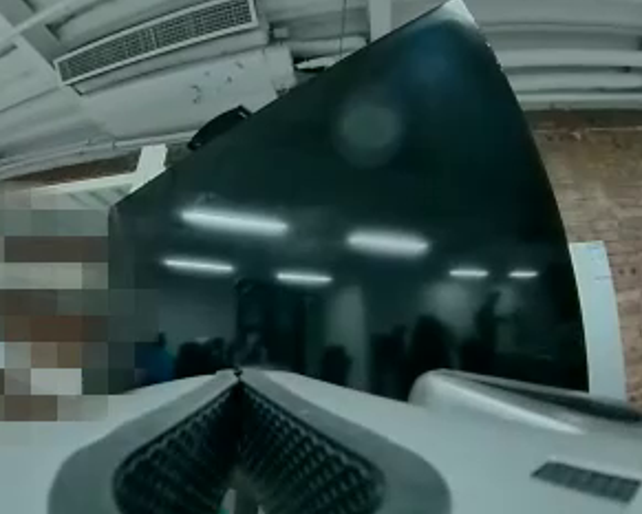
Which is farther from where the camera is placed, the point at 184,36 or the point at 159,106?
the point at 159,106

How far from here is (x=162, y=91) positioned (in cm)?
149.8

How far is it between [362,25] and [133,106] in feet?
4.551

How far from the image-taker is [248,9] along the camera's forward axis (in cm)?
118.3

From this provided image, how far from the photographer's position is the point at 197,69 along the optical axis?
1.385 metres

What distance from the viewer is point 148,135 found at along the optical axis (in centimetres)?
183.4

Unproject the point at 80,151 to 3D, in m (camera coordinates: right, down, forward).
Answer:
(-1.696, -0.735, 1.880)

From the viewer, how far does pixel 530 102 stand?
1.591 m

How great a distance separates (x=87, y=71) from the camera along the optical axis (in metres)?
1.314

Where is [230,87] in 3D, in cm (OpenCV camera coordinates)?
(-43.7, -87.5, 152.2)

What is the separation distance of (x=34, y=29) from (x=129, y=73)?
651 millimetres

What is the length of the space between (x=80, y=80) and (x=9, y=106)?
120.1 cm

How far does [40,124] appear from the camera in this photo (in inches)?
78.05

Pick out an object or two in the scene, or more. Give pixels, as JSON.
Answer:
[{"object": "screen", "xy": [373, 212]}]

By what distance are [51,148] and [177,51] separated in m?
1.701

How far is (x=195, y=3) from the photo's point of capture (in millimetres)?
1316
